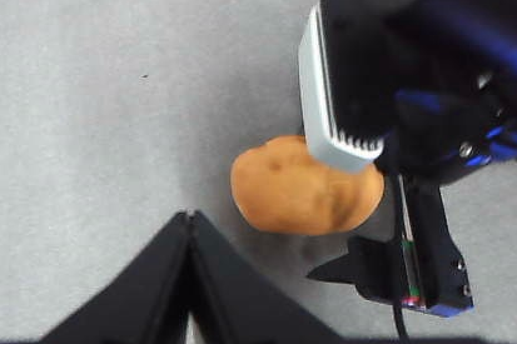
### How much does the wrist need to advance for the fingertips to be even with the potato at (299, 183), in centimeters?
20.5 centimeters

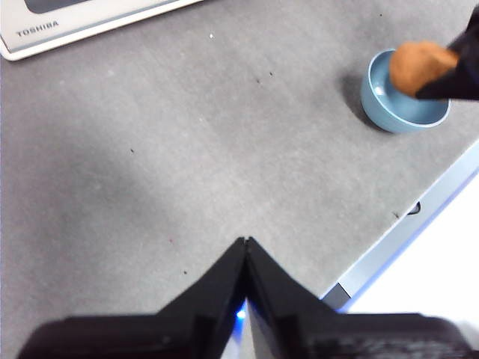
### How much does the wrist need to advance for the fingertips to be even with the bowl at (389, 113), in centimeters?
32.7 centimeters

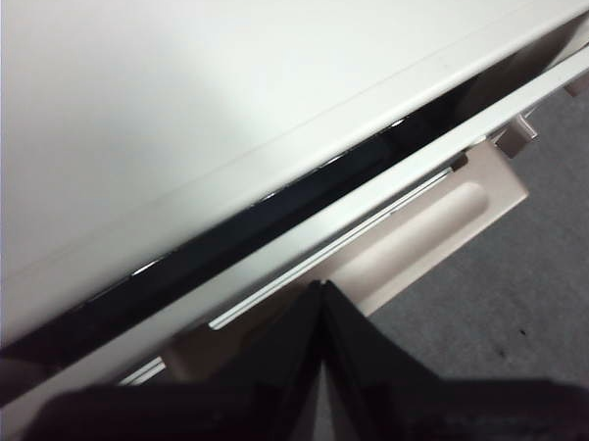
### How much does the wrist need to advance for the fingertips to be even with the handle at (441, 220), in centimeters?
2.3 centimeters

